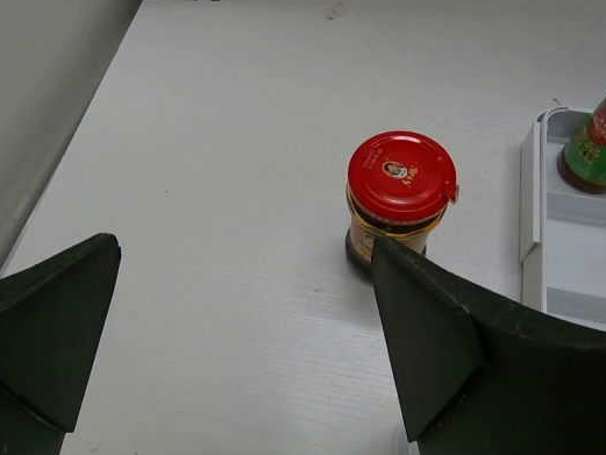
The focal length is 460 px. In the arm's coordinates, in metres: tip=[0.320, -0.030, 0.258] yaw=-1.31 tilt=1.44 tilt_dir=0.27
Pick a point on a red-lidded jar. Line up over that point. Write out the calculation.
Red-lidded jar: pixel (400, 190)
Spot straight below the gripper: (287, 380)
Gap right in the picture ≈ 0.079 m
Gap up in the picture ≈ 0.084 m
Picture right, in the arm's axes = (cos(yaw), sin(yaw)) = (cos(-1.31), sin(-1.31)) = (0.258, -0.966)
Picture up, in the arm's axes = (-sin(yaw), cos(yaw)) = (0.966, 0.258)
Move = gap right * picture right + gap up * picture up = 0.079 * (0.258, -0.966) + 0.084 * (0.966, 0.258) = (0.102, -0.055) m
New position = tip + move = (0.320, -0.030) + (0.102, -0.055) = (0.422, -0.085) m
Length of the move = sqrt(0.102^2 + (-0.055)^2) = 0.116 m
Lined up before moving (within 0.02 m)? 0.116 >= 0.02, so no
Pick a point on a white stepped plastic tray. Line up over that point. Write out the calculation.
White stepped plastic tray: pixel (578, 236)
Spot straight below the gripper: (287, 380)
Gap right in the picture ≈ 0.245 m
Gap up in the picture ≈ 0.102 m
Picture right, in the arm's axes = (cos(yaw), sin(yaw)) = (cos(-1.31), sin(-1.31)) = (0.258, -0.966)
Picture up, in the arm's axes = (-sin(yaw), cos(yaw)) = (0.966, 0.258)
Move = gap right * picture right + gap up * picture up = 0.245 * (0.258, -0.966) + 0.102 * (0.966, 0.258) = (0.162, -0.210) m
New position = tip + move = (0.320, -0.030) + (0.162, -0.210) = (0.482, -0.240) m
Length of the move = sqrt(0.162^2 + (-0.210)^2) = 0.265 m
Lined up before moving (within 0.02 m)? 0.265 >= 0.02, so no
